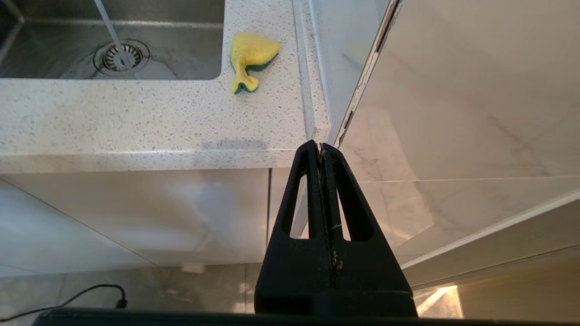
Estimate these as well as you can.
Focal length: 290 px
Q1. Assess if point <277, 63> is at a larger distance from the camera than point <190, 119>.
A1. yes

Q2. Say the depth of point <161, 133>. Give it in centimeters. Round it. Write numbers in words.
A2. thirty centimetres

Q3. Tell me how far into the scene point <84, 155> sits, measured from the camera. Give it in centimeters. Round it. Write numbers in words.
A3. twenty-nine centimetres

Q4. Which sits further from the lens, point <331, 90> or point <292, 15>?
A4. point <292, 15>

